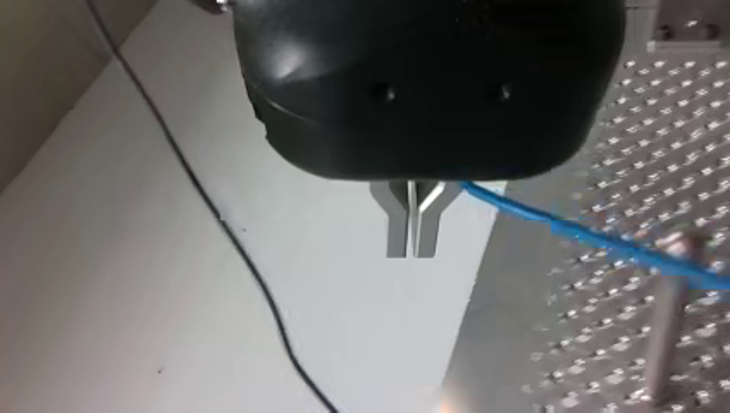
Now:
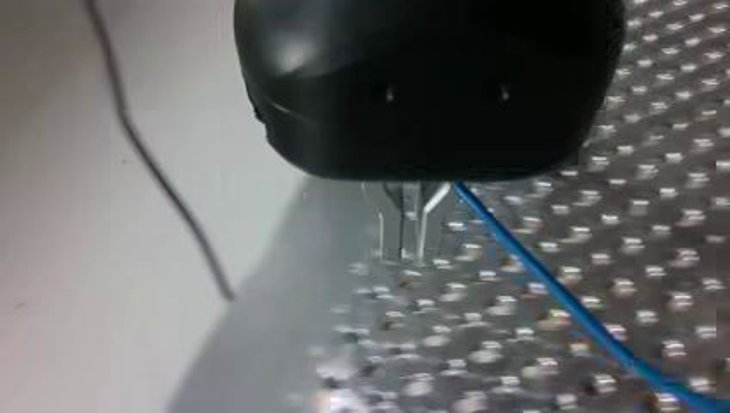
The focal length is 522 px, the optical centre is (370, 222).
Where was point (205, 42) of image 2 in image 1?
[334, 239]
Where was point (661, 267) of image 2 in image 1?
out of view
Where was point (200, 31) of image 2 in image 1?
[328, 228]
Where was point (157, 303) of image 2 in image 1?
out of view
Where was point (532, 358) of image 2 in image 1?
out of view
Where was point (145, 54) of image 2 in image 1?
[285, 251]
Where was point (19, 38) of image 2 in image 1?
[179, 227]
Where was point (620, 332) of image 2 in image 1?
out of view
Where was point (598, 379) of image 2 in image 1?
out of view
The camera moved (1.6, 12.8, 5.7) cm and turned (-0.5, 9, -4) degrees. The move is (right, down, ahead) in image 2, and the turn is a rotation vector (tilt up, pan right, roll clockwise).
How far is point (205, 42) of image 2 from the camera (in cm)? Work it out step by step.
In image 1: (334, 239)
Lens distortion: small
Corrected for the turn = (334, 239) rotated by (0.5, -9, 4) degrees = (249, 229)
Disparity in y = 229 - 42 = 187 px
Pixels from centre = 229 - 222 = 7 px
Depth = (focal length × move down - pixels from centre × move ahead) / disparity = (522 × 12.8 - 7 × 5.7) / 187 = (6681.6 - 39.9) / 187 = 6641.7 / 187 = 35.5 cm
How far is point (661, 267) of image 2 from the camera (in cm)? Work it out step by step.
In image 1: out of view, so can't triangulate
Estimated depth ≈ 20.8 cm
